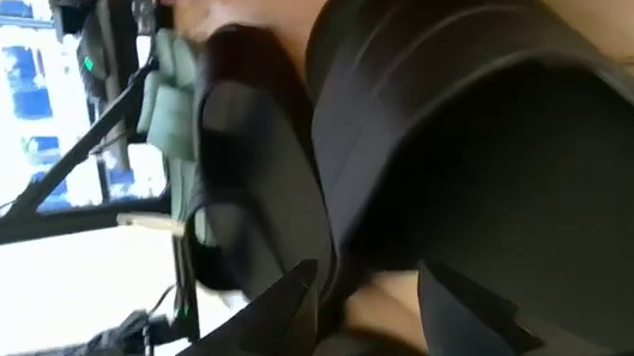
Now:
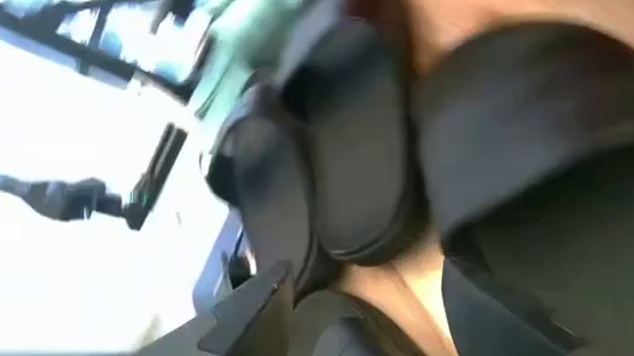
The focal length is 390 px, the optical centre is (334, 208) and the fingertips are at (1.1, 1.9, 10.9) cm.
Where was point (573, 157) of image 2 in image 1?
[423, 117]
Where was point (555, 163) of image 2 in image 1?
[409, 128]
